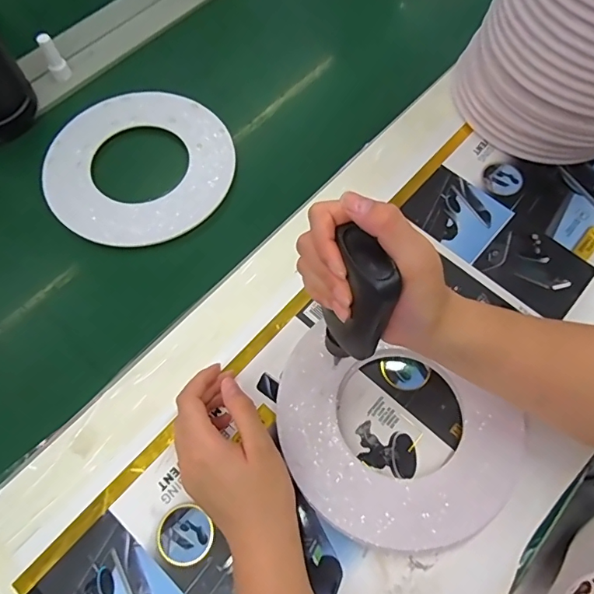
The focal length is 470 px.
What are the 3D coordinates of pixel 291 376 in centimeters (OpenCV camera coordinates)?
(-0.5, 6.6, 38.8)

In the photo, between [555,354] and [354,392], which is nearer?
[555,354]

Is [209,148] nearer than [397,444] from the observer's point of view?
No

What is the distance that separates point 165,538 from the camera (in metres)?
0.360

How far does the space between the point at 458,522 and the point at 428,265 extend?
0.214 metres

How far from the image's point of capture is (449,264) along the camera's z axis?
17.89 inches

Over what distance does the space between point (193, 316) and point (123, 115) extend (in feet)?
0.839

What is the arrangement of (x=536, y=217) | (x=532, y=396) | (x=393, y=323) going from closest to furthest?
1. (x=393, y=323)
2. (x=532, y=396)
3. (x=536, y=217)

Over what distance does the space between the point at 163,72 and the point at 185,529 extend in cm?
54.3

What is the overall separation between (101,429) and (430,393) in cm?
27.8

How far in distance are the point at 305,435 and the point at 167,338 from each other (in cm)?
15.2

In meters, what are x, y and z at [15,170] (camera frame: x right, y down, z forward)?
(-0.309, -0.139, 0.517)

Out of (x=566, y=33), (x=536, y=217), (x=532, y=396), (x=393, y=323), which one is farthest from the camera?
(x=536, y=217)

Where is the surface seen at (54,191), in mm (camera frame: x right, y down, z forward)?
(-246, -107, 478)

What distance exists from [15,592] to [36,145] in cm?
43.7

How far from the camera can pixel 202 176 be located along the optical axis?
1.615 feet

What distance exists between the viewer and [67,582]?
34.6 centimetres

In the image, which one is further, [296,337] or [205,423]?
[296,337]

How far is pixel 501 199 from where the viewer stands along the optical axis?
482 mm

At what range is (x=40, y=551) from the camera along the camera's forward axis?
1.167ft

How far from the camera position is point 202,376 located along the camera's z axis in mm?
355

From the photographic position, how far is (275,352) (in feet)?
1.381

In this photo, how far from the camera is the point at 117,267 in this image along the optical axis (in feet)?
1.616
